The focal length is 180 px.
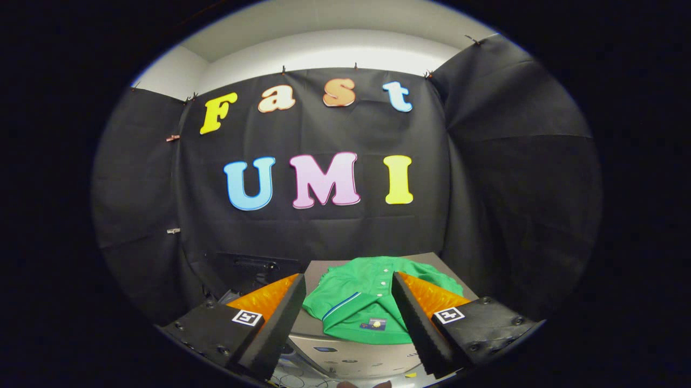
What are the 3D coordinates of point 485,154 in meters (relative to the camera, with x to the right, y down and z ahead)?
(0.630, -0.249, 0.613)

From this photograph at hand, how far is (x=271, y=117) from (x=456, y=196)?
3.855 feet

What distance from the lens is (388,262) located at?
0.424m

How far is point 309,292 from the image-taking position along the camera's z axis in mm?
329

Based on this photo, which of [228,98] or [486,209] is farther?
[228,98]

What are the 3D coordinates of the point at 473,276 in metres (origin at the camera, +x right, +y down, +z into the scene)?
(0.724, 0.505, 0.757)

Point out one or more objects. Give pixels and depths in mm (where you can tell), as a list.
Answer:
- green polo shirt [361, 302]: 257 mm
- washing machine [324, 269]

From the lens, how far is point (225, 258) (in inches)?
20.86

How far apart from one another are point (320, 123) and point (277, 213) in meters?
0.612

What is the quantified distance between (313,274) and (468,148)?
3.071 ft

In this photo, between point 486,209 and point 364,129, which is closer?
point 486,209

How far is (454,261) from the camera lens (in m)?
0.887

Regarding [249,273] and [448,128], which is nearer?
[249,273]

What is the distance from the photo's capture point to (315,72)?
83.1 centimetres

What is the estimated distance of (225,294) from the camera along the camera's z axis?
501 mm

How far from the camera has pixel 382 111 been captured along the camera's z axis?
0.898 metres

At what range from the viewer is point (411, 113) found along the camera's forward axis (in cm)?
89.9

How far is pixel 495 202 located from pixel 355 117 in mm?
892
